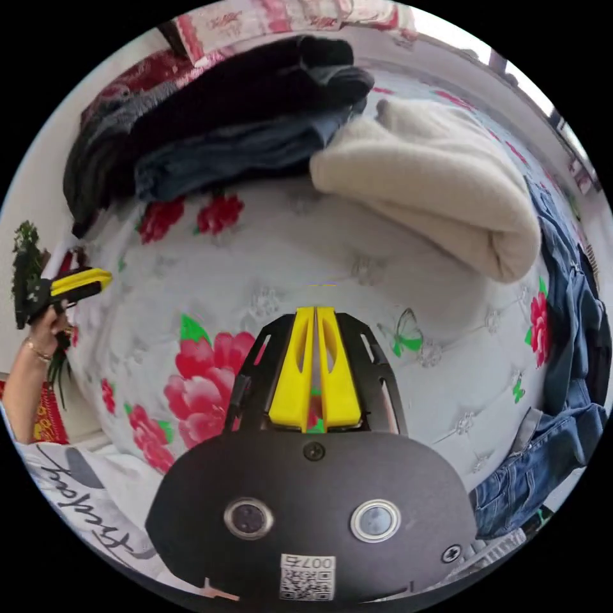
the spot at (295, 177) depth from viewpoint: 19 centimetres
